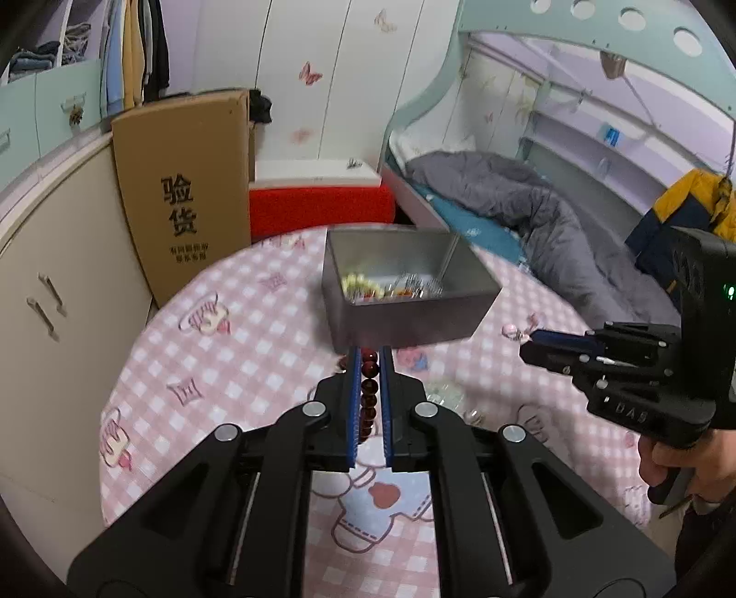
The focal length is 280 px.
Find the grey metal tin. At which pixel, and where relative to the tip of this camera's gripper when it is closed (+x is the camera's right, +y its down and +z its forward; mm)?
(410, 318), offset (32, -9, 89)

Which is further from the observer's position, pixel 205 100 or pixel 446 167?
pixel 446 167

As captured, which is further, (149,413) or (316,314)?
(316,314)

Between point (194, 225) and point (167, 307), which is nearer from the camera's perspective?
point (167, 307)

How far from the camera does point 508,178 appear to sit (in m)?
1.351

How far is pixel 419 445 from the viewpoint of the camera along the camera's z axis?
2.66 inches

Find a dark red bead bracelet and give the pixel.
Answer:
(368,391)

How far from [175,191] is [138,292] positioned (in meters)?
0.418

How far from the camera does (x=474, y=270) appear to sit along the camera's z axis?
27.0cm

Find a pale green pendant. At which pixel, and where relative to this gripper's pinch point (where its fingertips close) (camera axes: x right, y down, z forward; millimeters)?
(439,391), offset (58, 53, 87)

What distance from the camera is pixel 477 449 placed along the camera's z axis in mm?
66

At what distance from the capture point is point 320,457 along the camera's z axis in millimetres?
65

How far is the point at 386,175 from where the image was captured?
156.1 cm

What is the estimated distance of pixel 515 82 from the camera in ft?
4.593

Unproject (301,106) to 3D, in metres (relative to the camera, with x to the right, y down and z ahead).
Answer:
(-0.357, -0.930, 1.244)

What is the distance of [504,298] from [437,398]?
0.181 metres

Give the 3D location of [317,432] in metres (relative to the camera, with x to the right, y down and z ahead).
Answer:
(-0.015, 0.042, 0.072)

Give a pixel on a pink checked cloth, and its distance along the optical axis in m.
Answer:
[239,359], 0.211 m

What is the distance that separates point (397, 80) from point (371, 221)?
2.749 feet

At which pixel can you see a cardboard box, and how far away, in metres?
[184,193], 0.713 metres

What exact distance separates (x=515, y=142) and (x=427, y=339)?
2.166 meters

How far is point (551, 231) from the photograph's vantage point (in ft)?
2.948

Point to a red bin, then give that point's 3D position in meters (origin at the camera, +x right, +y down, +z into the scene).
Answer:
(318, 207), at (-0.248, -0.371, 1.314)
